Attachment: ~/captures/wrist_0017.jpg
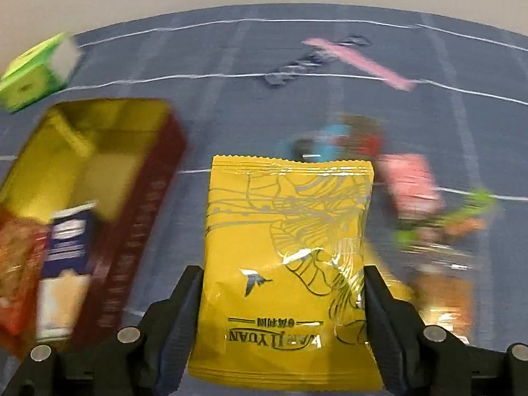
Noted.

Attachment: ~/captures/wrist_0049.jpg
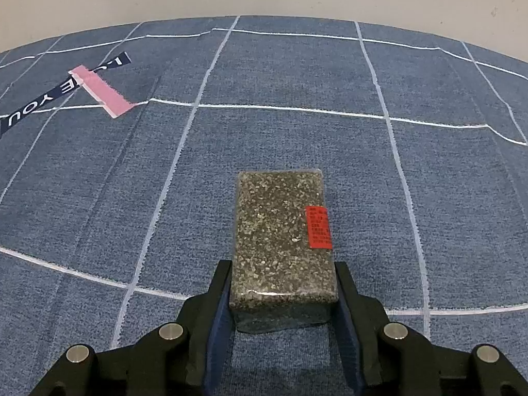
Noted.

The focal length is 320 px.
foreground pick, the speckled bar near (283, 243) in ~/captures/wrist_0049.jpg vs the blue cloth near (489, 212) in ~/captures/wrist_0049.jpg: The speckled bar.
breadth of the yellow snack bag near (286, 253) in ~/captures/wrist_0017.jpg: 0.06 metres.
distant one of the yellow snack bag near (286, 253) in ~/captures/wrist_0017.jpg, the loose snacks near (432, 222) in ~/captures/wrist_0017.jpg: The loose snacks.
